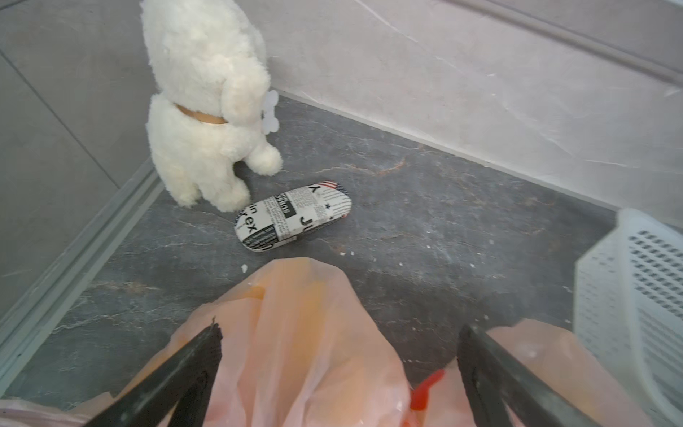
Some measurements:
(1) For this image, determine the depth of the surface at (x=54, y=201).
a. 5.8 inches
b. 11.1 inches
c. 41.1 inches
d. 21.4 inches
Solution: b
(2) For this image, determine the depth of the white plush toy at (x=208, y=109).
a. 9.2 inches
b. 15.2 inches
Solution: a
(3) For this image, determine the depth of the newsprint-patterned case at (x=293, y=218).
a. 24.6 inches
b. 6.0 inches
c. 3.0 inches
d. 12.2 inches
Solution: d
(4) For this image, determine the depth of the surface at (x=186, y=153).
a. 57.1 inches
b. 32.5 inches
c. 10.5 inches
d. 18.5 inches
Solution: c
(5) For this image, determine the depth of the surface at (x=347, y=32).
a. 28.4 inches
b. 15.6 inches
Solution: b
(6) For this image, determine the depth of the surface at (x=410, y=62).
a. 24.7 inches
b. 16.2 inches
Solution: b
